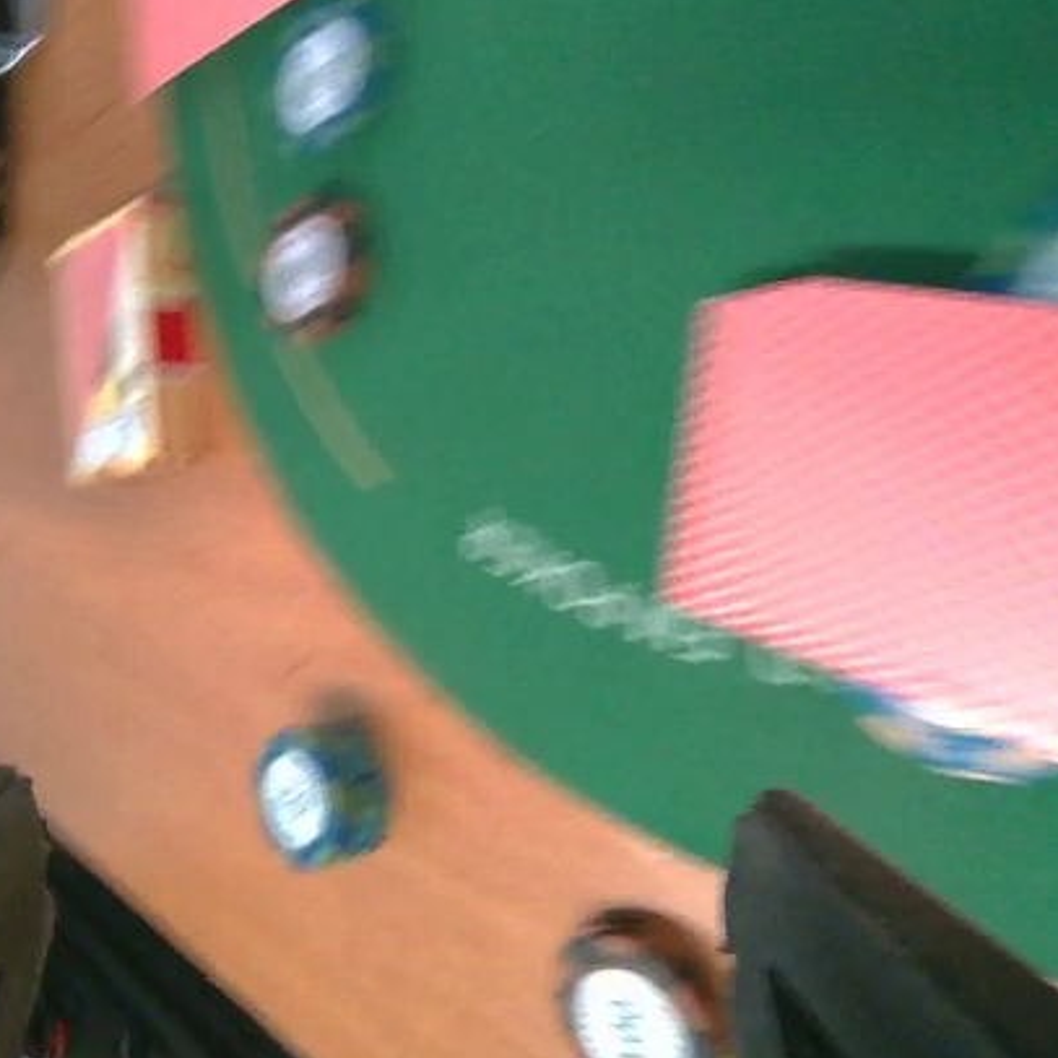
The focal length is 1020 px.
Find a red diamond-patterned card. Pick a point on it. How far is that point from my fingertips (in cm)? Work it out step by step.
Where the fingertips would meet: at (394, 837), depth ~ 9.5 cm
Red diamond-patterned card: at (944, 492), depth ~ 16.4 cm
Ahead = object depth - fingertip depth = 16.4 - 9.5 = 6.9 cm
Right of the fingertips ~ 9.0 cm
Down from the fingertips ~ -3.1 cm
Distance = sqrt(ahead**2 + right**2 + down**2) = sqrt(6.9**2 + 9.0**2 + (-3.1)**2) = 11.8 cm
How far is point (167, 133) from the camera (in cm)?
36.9
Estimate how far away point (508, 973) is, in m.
0.260
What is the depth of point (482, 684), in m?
0.260
